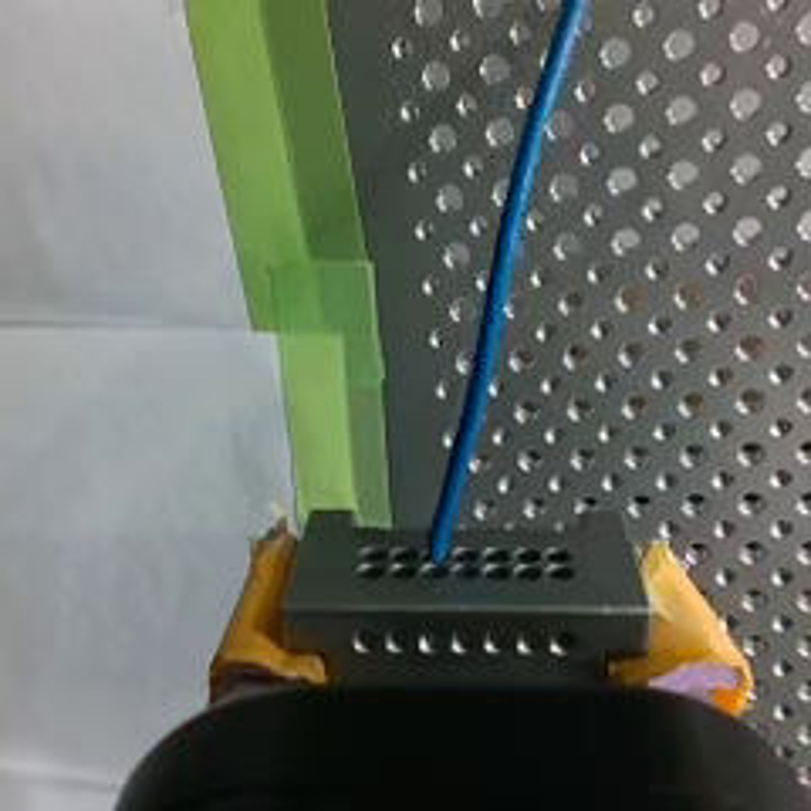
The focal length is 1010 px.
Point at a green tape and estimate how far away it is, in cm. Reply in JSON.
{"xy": [275, 106], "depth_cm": 35.8}
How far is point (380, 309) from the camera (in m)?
0.377
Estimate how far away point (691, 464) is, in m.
0.376
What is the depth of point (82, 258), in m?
0.398
